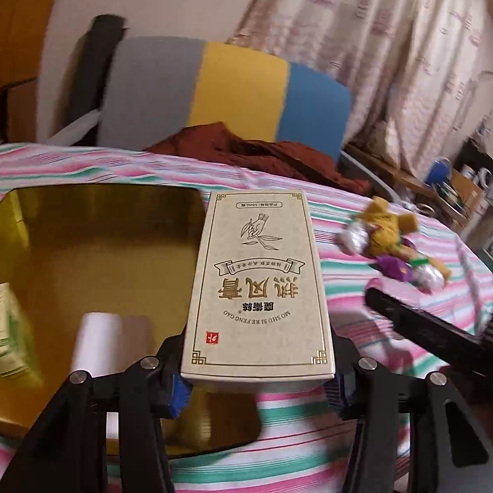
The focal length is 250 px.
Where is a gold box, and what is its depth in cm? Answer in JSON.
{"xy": [257, 328], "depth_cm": 8.4}
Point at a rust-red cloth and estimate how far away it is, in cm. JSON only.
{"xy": [212, 142], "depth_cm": 60.4}
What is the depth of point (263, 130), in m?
0.974
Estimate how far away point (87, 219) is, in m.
0.262
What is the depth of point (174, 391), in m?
0.069
